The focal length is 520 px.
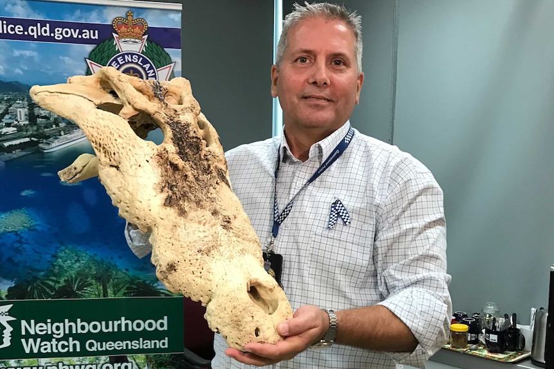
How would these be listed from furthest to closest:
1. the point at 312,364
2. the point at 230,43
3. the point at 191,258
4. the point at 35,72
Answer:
1. the point at 230,43
2. the point at 35,72
3. the point at 312,364
4. the point at 191,258

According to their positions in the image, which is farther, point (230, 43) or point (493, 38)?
point (230, 43)

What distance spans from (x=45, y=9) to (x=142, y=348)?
1656 millimetres

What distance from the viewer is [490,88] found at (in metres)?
3.34

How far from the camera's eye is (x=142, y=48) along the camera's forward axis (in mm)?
2451

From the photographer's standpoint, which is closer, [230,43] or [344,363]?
[344,363]

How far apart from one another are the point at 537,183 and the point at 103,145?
9.06 ft

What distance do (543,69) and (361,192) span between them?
83.3 inches

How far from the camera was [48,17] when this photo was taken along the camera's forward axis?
237 cm

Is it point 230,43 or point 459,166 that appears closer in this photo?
point 459,166

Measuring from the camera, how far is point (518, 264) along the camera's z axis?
3.23 metres

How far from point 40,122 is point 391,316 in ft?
6.07

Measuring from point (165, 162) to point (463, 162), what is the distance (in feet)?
8.83

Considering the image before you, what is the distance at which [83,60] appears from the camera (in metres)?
2.42

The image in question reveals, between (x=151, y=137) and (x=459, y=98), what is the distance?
2.15m

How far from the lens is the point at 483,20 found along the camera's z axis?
11.0 feet

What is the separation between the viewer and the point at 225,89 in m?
4.15

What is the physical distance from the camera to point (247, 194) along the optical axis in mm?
1816

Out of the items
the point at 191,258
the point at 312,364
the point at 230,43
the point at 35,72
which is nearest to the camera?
the point at 191,258

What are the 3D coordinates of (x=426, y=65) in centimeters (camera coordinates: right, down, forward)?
(105, -84, 363)

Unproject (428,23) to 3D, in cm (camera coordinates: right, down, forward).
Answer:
(106, -112, 359)

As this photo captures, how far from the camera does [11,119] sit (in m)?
2.39

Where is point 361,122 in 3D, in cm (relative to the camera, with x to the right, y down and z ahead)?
(66, -48, 404)
